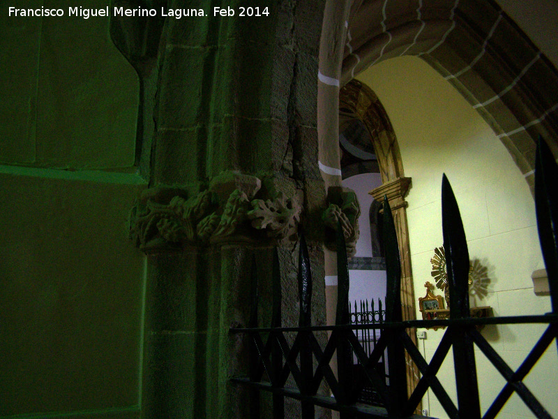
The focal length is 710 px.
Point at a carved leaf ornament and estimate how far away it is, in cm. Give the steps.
Location: (211, 216)
Endpoints: (130, 222), (300, 209)
Size in pixels = sqrt((300 - 130)^2 + (222 - 209)^2) = 170 px
True size: about 59.4 cm
Distance from the camera = focal length * true size / size in pixels = 710 * 59.4 / 170 = 248.1 cm
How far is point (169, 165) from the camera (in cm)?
261.9
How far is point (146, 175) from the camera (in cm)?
270.7
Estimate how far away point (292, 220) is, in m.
2.48
